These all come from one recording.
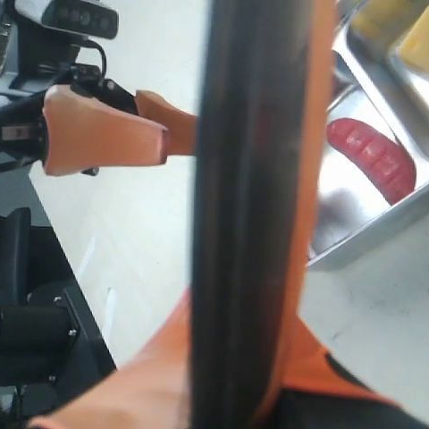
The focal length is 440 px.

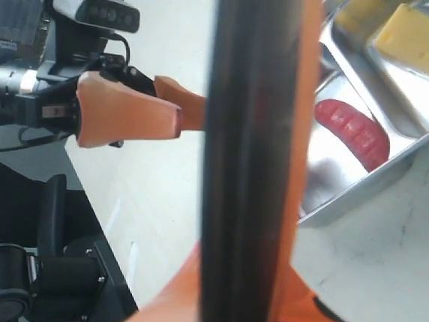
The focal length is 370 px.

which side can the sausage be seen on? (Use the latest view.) Right
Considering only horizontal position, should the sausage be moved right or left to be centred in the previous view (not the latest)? Left
